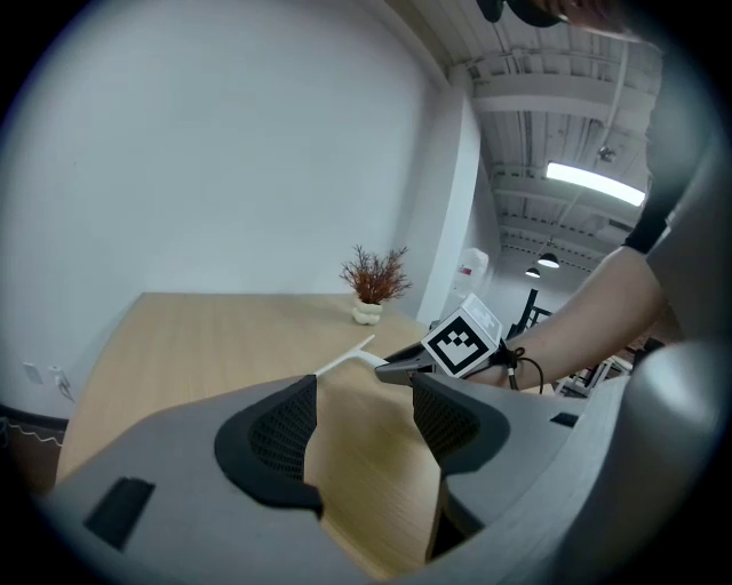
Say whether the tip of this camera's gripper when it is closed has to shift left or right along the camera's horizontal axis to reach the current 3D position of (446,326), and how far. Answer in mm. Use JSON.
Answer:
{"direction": "right", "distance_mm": 82}

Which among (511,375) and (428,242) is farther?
(428,242)

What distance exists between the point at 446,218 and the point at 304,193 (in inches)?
33.54

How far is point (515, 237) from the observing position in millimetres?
3753

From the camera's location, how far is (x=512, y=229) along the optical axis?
331.6cm

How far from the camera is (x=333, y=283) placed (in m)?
0.881

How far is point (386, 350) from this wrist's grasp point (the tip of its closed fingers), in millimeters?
387

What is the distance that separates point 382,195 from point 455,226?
1.971 ft

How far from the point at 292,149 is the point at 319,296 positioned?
64.5 centimetres

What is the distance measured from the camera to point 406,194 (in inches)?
40.52

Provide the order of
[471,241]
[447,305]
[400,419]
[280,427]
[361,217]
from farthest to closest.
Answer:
[471,241] → [447,305] → [361,217] → [400,419] → [280,427]

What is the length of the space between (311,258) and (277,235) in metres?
0.183

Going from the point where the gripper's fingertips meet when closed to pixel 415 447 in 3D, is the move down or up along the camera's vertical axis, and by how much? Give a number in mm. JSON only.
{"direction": "down", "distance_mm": 181}

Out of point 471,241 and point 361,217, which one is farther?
point 471,241

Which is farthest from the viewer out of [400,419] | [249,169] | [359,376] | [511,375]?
[249,169]

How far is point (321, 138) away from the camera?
58.0cm

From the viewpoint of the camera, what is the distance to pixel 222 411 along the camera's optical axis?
44 millimetres

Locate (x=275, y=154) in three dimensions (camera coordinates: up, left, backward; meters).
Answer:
(0.510, 0.337, -0.498)

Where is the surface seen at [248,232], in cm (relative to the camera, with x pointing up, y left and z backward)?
(21.8, 42.9, -54.5)

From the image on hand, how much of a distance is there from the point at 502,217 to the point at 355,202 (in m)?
4.483

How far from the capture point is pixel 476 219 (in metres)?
2.282

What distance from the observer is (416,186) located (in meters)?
1.074

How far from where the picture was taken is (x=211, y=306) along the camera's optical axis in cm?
43.1

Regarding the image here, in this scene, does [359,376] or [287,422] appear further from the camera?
[359,376]

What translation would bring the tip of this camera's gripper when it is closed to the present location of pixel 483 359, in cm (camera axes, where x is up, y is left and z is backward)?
(-1.9, -11.8, -4.8)

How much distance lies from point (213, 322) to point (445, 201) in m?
1.285

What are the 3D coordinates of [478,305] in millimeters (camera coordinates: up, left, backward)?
(-17, -139, -191)
